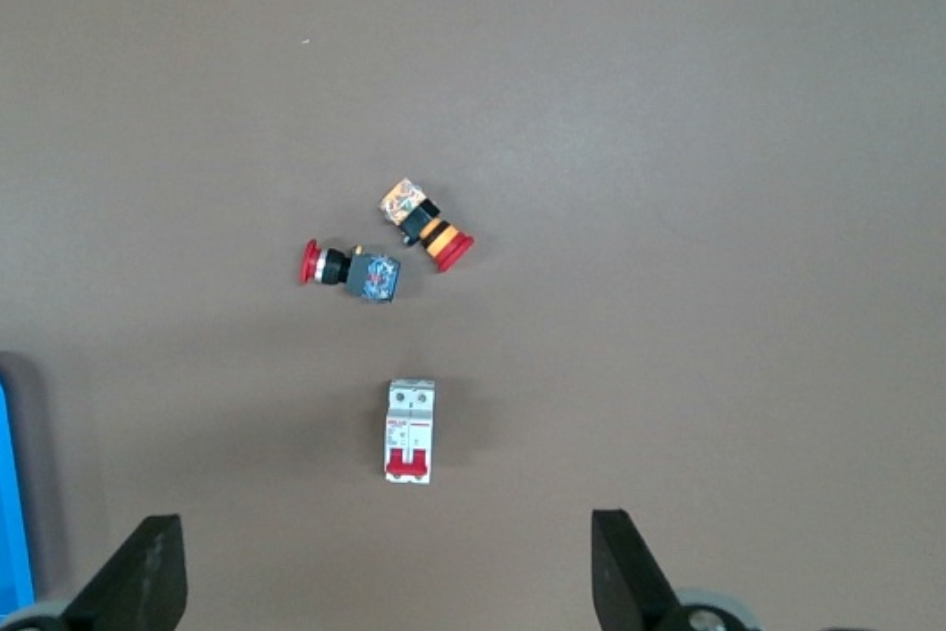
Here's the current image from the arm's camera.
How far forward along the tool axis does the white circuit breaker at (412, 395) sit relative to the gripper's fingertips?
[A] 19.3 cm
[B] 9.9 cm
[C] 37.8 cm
C
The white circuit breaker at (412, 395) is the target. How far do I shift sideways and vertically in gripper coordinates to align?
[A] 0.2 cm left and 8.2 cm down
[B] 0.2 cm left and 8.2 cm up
A
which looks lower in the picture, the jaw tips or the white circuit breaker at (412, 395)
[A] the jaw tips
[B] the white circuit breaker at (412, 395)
A
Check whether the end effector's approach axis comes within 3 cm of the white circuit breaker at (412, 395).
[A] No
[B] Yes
A
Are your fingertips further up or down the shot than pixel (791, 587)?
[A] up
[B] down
A
